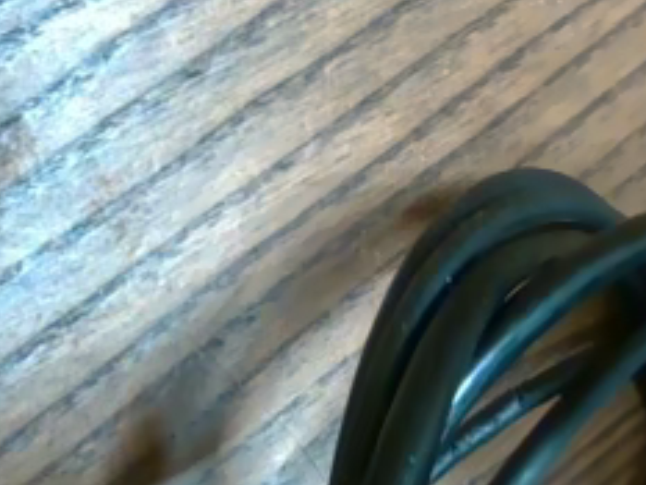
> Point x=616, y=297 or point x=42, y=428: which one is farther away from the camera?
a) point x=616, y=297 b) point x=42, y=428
a
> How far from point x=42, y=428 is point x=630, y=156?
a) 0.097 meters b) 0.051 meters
a
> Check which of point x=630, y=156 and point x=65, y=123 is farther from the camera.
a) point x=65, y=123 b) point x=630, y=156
b
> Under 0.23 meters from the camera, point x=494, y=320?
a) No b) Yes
b
